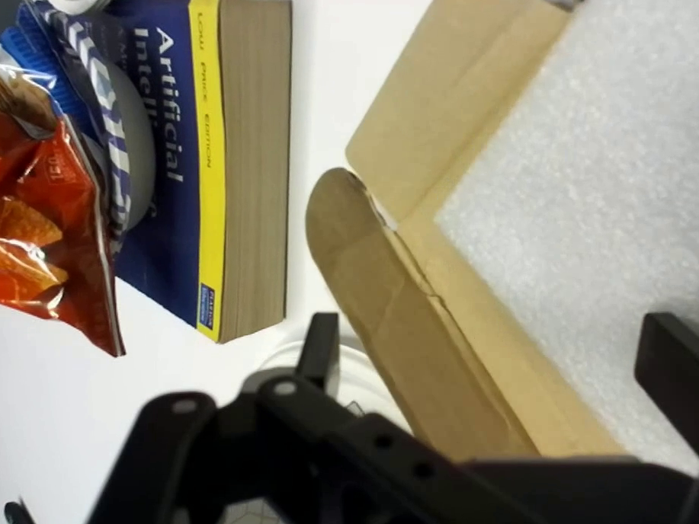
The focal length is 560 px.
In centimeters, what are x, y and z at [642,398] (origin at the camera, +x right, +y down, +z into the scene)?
(9.0, 4.2, 16.6)

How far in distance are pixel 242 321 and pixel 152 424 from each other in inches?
8.94

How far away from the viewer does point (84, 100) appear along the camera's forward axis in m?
0.314

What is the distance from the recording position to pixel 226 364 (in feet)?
1.381

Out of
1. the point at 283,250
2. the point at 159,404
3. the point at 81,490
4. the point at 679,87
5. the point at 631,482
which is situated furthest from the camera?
the point at 81,490

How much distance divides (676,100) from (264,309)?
24.8 centimetres

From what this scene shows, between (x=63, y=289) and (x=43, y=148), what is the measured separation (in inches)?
2.85

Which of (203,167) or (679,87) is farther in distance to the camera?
(203,167)

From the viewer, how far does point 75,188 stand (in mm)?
293

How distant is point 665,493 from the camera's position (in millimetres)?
85

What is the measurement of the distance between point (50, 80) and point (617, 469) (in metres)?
0.324

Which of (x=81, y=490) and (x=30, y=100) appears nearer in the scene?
(x=30, y=100)

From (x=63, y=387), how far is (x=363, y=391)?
1.768 feet

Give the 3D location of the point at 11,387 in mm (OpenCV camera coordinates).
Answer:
(-504, 188, 868)

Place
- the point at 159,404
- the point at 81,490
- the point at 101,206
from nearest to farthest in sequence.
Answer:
the point at 159,404 → the point at 101,206 → the point at 81,490

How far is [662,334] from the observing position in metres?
0.141

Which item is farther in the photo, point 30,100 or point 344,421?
point 30,100

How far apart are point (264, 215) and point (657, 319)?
0.223 meters

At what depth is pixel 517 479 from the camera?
0.293 ft

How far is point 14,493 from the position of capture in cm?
98.9

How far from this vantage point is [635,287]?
6.39 inches

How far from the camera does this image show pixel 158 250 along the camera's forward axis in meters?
0.357

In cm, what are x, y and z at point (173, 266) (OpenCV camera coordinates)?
(-10.7, 0.3, 34.8)
